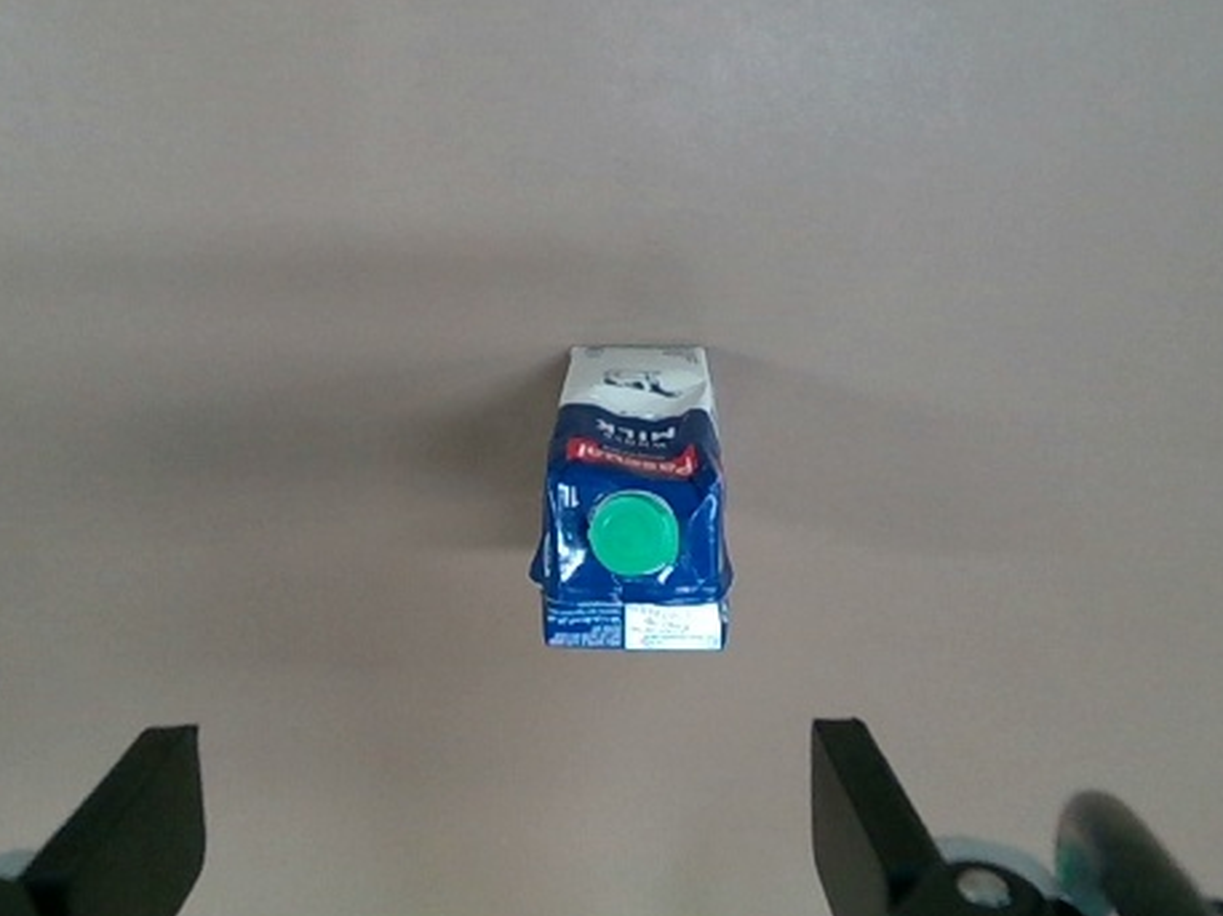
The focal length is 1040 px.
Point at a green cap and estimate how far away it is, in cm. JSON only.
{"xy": [631, 532], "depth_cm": 39.0}
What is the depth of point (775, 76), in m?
0.55
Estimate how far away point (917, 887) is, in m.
0.11
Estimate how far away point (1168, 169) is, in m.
0.55
